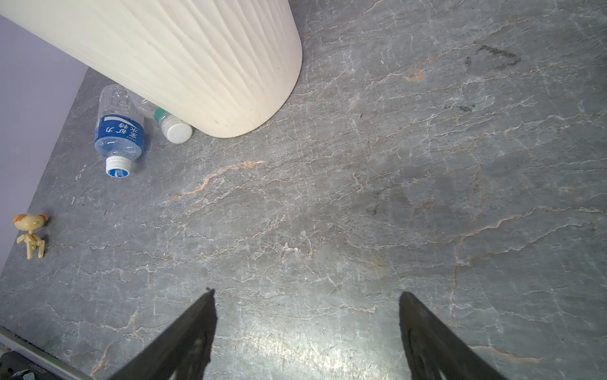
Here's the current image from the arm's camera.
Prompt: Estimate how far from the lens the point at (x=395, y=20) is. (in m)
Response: Depth: 0.289 m.

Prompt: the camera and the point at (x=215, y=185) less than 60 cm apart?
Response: Yes.

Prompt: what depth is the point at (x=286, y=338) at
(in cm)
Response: It's about 22.6 cm away.

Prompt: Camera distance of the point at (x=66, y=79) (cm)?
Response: Looks like 55.2 cm.

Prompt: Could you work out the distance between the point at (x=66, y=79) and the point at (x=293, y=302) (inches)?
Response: They're about 30.8 in apart.

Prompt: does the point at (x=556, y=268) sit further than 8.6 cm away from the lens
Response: Yes.

